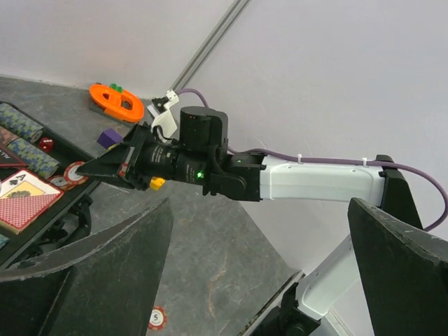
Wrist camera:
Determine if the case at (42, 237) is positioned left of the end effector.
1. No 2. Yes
2.
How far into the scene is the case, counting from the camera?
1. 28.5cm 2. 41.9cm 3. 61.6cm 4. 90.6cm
2.
